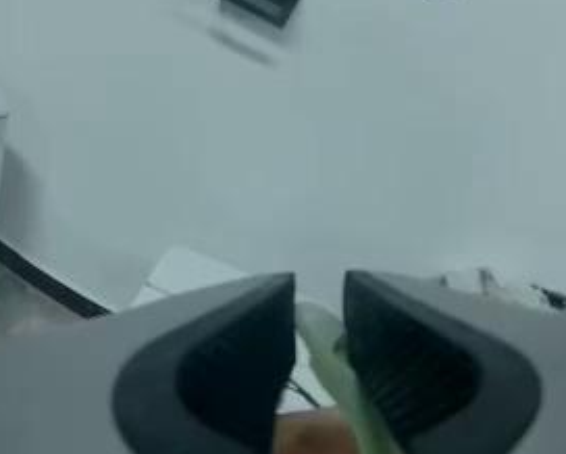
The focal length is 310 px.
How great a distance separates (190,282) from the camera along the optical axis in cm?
64.2

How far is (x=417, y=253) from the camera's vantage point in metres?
0.837

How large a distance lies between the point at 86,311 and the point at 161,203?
0.515 metres

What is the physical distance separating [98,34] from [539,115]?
3.828 feet

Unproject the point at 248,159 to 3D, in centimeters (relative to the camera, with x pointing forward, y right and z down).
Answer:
(73.0, -8.2, -15.6)

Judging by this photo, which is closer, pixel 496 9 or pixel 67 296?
pixel 496 9

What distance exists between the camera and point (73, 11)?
57.7 cm

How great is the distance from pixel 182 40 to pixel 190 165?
0.297 meters

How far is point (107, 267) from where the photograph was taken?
0.896 metres

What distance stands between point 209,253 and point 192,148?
0.281 meters

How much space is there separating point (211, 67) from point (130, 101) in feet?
0.721

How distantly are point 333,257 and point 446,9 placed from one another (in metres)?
0.685

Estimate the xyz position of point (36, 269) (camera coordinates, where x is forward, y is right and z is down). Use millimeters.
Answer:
(928, -786, 185)

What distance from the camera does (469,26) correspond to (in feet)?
1.824

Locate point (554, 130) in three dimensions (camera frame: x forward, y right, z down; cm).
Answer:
(66.5, 75.5, -21.5)

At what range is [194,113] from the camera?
0.684m

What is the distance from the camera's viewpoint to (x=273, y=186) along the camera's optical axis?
75.8 centimetres

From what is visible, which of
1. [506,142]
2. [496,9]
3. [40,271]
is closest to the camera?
[496,9]

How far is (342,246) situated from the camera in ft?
2.720

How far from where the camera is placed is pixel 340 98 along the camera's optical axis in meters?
0.656

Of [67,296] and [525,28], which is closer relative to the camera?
[525,28]

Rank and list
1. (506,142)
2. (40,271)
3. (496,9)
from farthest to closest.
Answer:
(40,271), (506,142), (496,9)

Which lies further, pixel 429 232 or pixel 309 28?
pixel 429 232
